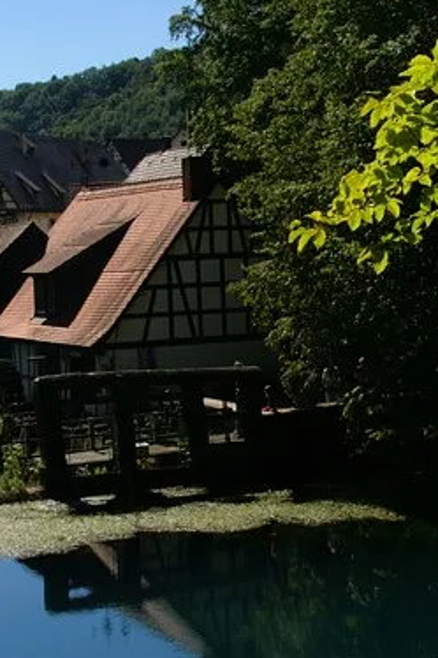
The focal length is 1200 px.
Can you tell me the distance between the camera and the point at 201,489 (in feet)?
80.6

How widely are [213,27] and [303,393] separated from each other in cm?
1106

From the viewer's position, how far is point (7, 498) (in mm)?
23601

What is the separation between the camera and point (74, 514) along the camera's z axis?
74.3 ft

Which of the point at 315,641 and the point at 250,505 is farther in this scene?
the point at 250,505

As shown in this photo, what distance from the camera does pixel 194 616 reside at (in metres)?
17.3

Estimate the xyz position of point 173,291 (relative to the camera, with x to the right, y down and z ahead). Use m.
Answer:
(-1.09, -0.90, 28.75)

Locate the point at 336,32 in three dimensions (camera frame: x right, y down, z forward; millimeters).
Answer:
(2071, -5209, 21049)

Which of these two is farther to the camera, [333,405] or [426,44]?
[333,405]

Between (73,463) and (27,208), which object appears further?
(27,208)

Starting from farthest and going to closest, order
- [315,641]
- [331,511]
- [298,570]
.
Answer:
[331,511]
[298,570]
[315,641]

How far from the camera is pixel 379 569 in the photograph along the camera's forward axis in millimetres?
18766

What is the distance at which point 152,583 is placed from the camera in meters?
18.6

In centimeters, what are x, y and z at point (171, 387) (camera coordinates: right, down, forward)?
(-109, 136, 2779)

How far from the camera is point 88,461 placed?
24705 millimetres

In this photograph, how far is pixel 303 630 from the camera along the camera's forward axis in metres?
16.5

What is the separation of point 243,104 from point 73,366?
7.52 meters

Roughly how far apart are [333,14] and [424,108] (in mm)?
17933

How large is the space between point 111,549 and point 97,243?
11703 millimetres

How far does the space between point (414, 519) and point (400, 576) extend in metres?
3.50

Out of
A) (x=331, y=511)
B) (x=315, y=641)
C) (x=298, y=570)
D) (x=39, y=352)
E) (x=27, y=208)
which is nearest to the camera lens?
(x=315, y=641)

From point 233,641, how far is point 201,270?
14002 millimetres

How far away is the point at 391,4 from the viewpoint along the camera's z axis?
816 inches
